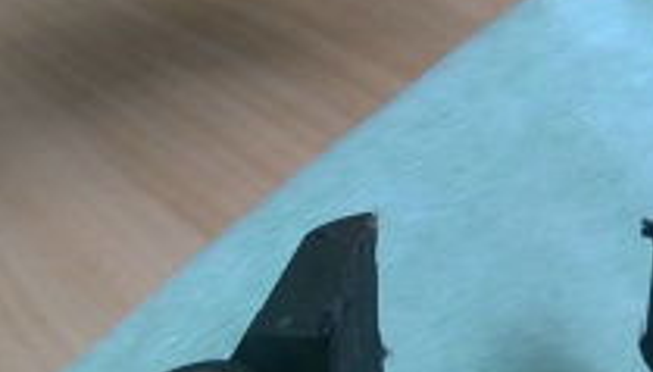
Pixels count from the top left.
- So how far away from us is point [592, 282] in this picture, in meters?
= 0.149
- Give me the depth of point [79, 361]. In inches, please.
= 6.7
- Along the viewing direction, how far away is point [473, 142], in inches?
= 7.3
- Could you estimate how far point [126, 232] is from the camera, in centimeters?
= 19.3
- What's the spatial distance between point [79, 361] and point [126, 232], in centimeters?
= 3.7
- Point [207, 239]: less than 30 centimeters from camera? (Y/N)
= Y.
